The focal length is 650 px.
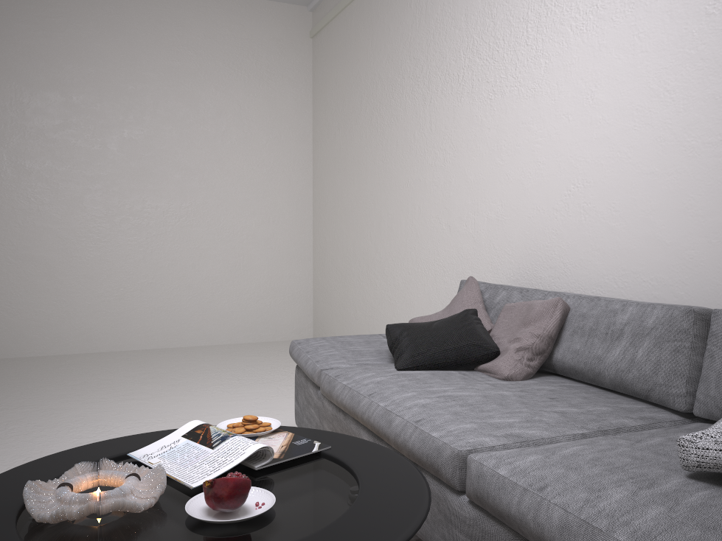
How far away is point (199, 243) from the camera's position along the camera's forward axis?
237 inches

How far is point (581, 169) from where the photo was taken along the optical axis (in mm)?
2850

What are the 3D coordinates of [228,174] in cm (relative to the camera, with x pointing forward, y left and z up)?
(609, 122, 89)

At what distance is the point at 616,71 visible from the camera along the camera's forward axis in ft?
8.68

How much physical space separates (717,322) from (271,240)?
15.7 feet

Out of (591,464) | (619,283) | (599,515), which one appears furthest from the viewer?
(619,283)

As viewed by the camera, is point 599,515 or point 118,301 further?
point 118,301

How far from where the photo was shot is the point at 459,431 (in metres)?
1.75

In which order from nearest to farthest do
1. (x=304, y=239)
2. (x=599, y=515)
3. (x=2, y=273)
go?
(x=599, y=515), (x=2, y=273), (x=304, y=239)

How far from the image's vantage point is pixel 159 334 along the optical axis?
5.92 metres

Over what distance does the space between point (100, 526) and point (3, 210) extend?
4.96 meters

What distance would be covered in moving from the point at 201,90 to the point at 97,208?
139cm

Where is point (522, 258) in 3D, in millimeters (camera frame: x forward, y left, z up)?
(3262, -815, 61)

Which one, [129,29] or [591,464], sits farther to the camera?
[129,29]

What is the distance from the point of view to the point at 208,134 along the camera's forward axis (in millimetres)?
6001

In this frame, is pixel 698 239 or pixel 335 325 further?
pixel 335 325

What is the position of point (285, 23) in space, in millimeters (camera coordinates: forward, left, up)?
(6225, 719, 2345)

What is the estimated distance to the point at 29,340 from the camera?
5.53 metres

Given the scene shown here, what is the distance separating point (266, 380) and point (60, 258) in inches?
91.1

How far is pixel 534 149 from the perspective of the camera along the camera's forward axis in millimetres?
3159

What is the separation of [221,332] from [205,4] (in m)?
2.98

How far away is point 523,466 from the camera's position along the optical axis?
1473mm

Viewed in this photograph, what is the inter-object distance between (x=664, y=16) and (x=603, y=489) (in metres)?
1.91
